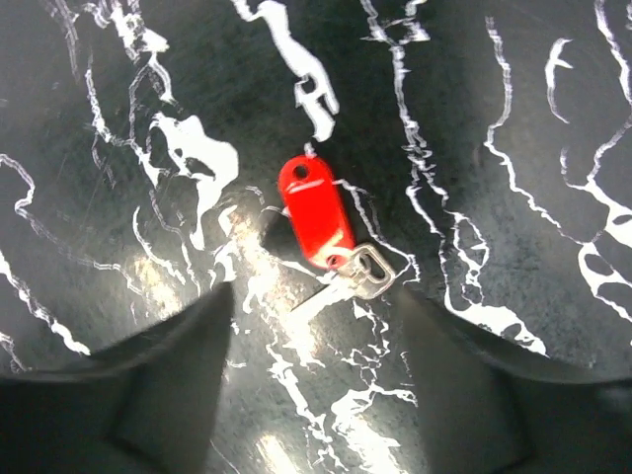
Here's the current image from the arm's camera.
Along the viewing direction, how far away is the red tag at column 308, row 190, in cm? 15.3 cm
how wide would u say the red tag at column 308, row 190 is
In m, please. 0.022 m
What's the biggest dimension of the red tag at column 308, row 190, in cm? 5.0 cm
